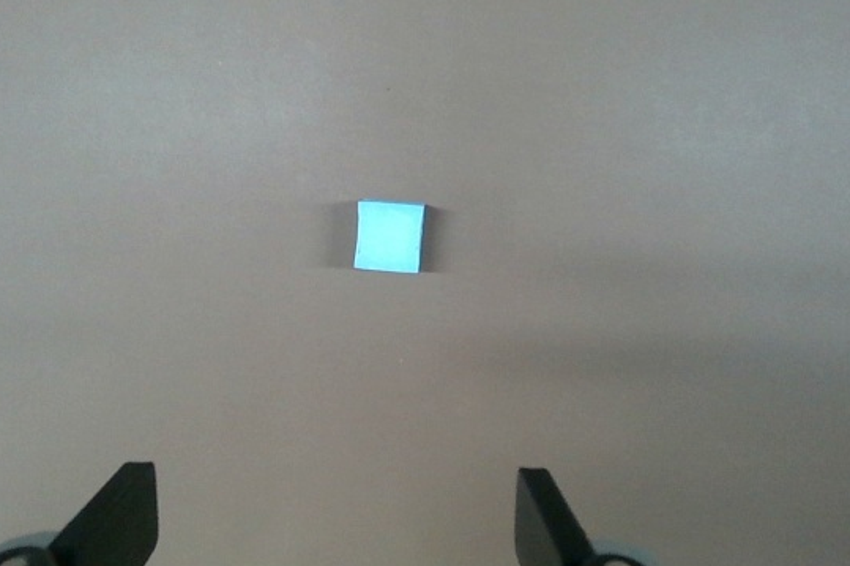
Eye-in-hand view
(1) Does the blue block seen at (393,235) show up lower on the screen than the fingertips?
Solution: No.
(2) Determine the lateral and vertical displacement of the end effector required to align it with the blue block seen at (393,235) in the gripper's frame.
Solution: Right by 1.1 in; up by 2.3 in.
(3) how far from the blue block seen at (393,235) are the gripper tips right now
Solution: ~17.4 in.
